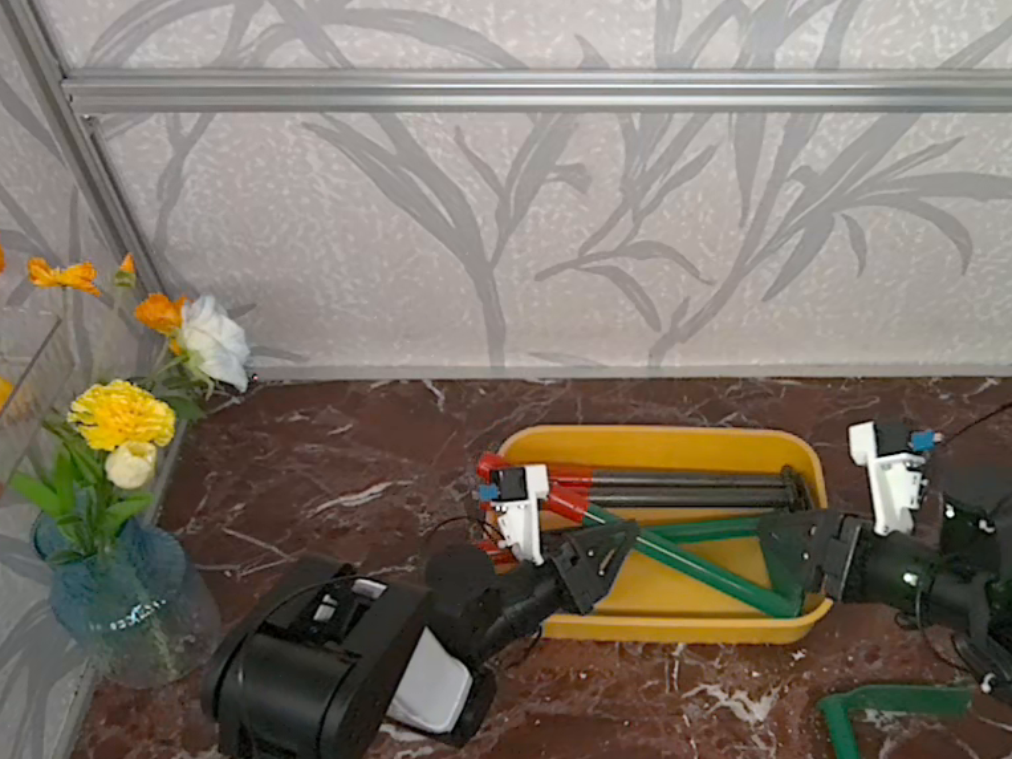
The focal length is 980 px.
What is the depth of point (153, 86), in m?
0.95
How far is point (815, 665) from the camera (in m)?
0.98
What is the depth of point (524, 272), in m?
1.17
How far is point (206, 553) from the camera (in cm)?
106.5
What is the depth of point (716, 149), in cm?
104.4
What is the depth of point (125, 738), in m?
0.93
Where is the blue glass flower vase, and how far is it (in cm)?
(130, 604), 88.4 cm
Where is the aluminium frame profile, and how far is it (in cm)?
(93, 93), 95.0 cm
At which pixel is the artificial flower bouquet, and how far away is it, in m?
(125, 412), 0.772 m
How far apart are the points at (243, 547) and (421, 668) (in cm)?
46.7
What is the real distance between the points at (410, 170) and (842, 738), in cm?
73.4
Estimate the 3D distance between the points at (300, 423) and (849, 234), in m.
0.69
